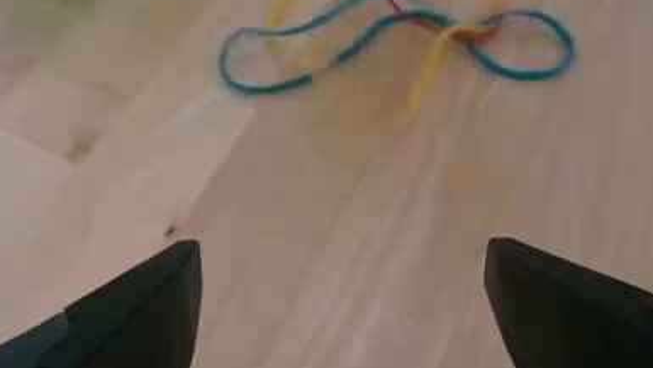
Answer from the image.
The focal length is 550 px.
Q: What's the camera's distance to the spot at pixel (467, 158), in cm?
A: It's roughly 19.6 centimetres from the lens.
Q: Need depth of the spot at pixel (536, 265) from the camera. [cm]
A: The camera is 9.3 centimetres from the spot at pixel (536, 265).
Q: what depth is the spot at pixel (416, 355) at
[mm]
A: About 164 millimetres from the camera.
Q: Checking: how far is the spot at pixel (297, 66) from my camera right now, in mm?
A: Estimated at 216 millimetres.
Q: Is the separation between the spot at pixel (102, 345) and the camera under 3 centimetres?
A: no
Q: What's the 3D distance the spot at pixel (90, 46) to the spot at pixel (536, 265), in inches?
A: Close to 7.8 inches.
